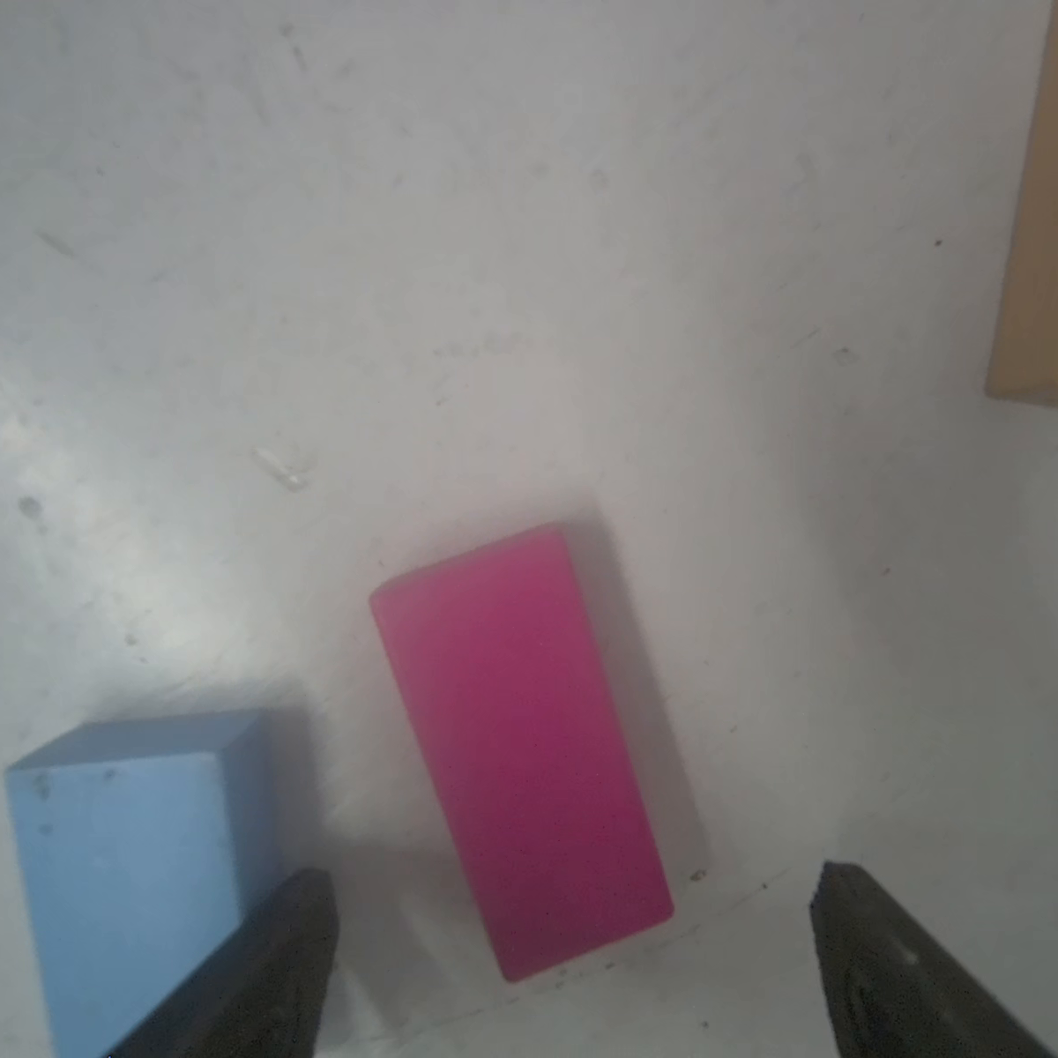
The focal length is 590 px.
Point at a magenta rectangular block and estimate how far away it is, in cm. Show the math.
Position in the image: (482, 619)
Edges: (462, 556), (598, 946)
Size in pixels = sqrt((598 - 462)**2 + (946 - 556)**2) = 413 px
Actual size ~ 6.2 cm
Depth = focal length * actual size / size in pixels = 590 * 6.2 / 413 = 8.9 cm
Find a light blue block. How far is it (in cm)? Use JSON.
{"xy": [141, 806], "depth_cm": 7.8}
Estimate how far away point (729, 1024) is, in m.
0.111
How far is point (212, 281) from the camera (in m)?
0.085
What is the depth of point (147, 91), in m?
0.081
